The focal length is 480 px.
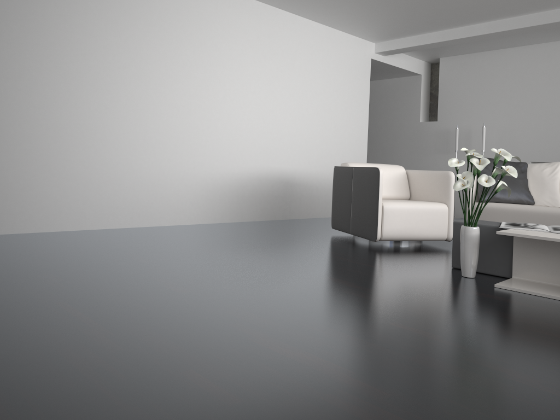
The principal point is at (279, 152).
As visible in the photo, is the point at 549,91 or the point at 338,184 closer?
the point at 338,184

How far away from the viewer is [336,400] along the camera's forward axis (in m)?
1.29

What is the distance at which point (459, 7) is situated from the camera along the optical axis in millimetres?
5363

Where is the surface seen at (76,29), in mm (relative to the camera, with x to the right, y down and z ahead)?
(-1728, -1038, 4085)

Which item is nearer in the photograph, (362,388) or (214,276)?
(362,388)

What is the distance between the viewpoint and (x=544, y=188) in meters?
4.68

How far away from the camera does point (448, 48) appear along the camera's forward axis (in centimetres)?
713

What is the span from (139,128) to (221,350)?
127 inches

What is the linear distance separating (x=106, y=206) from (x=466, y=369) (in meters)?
3.49

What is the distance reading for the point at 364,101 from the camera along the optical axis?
270 inches

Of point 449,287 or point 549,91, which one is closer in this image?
point 449,287

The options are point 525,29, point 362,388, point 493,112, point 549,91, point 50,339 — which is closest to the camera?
point 362,388

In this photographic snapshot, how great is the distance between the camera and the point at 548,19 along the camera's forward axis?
5.33 metres

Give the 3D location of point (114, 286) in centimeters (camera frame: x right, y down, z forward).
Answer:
(-80, 65, 233)

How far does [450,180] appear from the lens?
4.17 metres

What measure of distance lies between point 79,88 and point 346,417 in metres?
3.66

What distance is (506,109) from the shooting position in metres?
6.90

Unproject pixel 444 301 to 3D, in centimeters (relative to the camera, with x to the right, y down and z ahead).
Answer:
(81, 73, 236)

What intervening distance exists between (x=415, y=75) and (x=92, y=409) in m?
7.58

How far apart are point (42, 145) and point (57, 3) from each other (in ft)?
3.89

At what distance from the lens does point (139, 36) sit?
4.48 m

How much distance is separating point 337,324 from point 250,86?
381 cm

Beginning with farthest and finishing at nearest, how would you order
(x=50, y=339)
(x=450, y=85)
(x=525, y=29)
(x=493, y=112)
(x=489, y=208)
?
(x=450, y=85)
(x=493, y=112)
(x=525, y=29)
(x=489, y=208)
(x=50, y=339)
